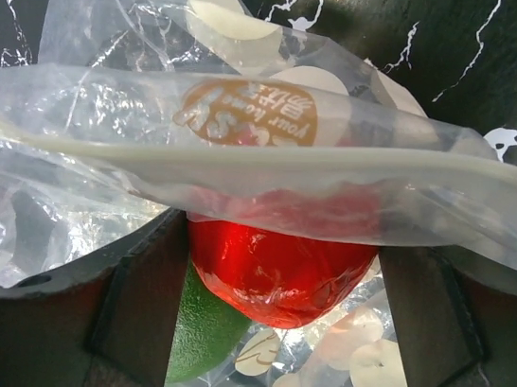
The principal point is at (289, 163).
Operator: Estimate the offset from the camera to the red food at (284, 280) in centimetres, expressed along x forward, y left, z up.
Robot: [11.3, 0.2, -3.6]
